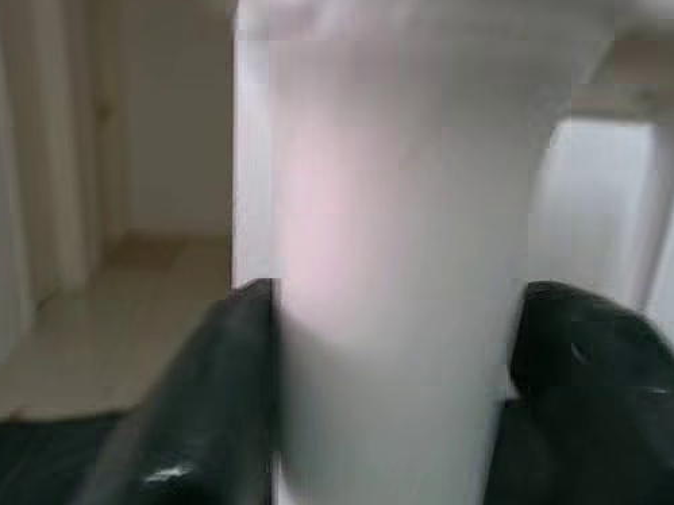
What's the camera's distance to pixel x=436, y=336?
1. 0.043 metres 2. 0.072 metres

2

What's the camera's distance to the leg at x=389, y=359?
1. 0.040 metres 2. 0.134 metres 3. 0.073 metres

3

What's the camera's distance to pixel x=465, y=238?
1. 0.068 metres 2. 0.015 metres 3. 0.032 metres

1

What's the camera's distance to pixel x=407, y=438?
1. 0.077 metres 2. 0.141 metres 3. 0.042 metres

1

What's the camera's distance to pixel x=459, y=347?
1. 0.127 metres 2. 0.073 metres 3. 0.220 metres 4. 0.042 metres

2

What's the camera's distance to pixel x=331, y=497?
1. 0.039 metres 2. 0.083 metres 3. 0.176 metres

2

